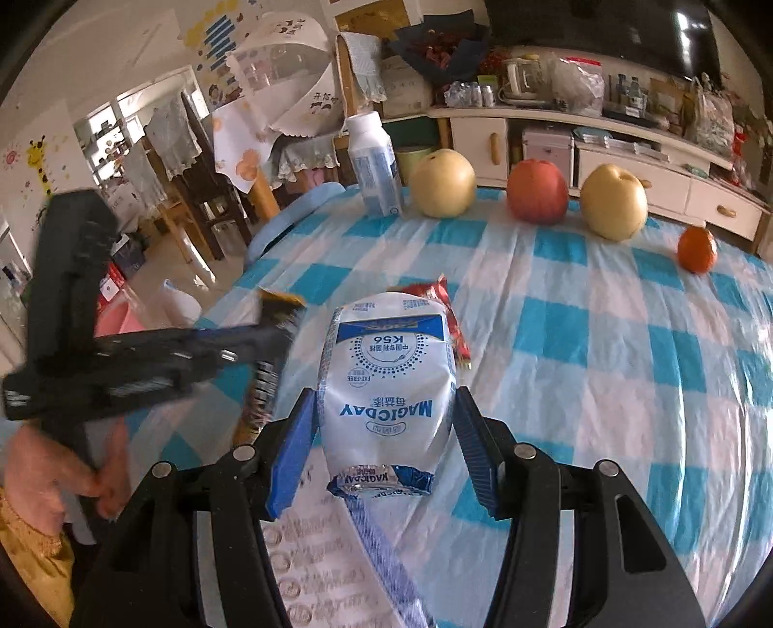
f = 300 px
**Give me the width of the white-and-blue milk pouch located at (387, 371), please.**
0.052 m

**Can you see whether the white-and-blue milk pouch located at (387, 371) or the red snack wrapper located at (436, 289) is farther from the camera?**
the red snack wrapper

